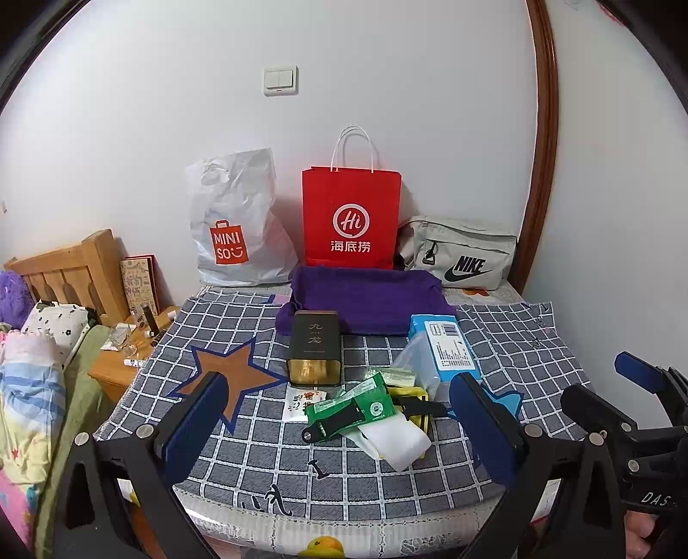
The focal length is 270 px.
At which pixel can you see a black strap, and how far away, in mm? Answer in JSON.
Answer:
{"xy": [333, 424], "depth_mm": 304}

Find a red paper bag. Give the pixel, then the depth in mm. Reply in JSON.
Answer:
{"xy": [351, 219], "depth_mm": 599}

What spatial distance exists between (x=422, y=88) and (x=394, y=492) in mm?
853

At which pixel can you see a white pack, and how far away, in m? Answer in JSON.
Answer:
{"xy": [394, 439], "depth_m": 0.249}

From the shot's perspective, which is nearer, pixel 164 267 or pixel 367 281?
pixel 367 281

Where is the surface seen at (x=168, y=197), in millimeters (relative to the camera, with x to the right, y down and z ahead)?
(-527, -313, 644)

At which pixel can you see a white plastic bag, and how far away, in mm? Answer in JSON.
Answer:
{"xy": [234, 224], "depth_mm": 509}

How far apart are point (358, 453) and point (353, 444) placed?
1.4cm

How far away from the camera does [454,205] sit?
0.70 metres

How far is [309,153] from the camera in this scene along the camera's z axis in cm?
61.6

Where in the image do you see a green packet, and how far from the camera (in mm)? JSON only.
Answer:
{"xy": [366, 404], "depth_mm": 297}

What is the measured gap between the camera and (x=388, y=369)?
36.5 centimetres

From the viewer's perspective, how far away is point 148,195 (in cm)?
63.2

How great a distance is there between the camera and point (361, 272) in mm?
652

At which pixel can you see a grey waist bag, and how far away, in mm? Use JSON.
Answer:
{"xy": [460, 254], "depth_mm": 623}

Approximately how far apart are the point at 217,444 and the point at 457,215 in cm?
80.7

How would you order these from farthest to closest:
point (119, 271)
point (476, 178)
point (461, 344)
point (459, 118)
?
1. point (119, 271)
2. point (476, 178)
3. point (459, 118)
4. point (461, 344)

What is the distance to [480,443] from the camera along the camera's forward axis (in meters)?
0.07

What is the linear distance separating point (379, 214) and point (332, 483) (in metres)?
0.54

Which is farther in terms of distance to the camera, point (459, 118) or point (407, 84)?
point (459, 118)

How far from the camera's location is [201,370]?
39.7 centimetres

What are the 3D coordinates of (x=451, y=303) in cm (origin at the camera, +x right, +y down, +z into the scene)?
(27.3, 1.1, 60.8)

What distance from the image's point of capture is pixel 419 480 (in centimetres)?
26.5
